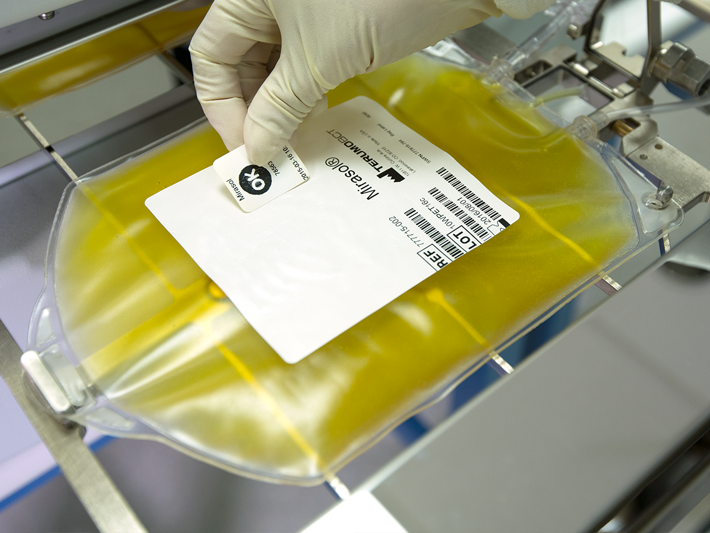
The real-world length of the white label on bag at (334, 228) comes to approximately 5 inches.
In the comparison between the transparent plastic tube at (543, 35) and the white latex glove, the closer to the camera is the white latex glove.
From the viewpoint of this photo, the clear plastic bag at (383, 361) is 14 inches away.
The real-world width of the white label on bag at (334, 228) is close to 3 inches.
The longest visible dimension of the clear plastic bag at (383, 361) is 10 inches.
